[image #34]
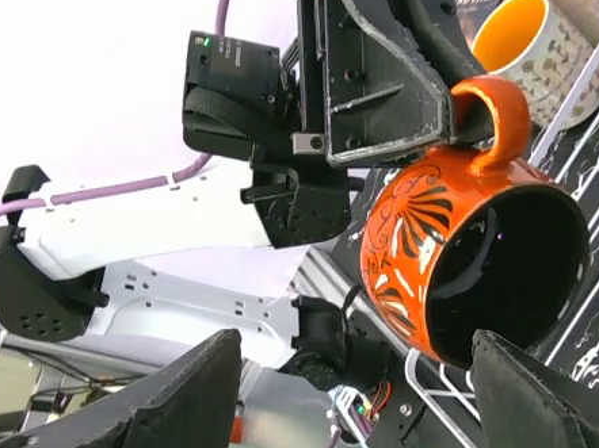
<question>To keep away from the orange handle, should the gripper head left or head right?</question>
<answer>left</answer>
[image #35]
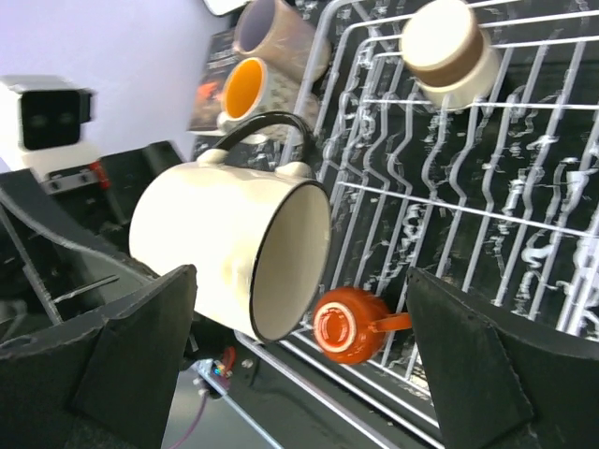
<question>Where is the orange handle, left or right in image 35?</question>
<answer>right</answer>
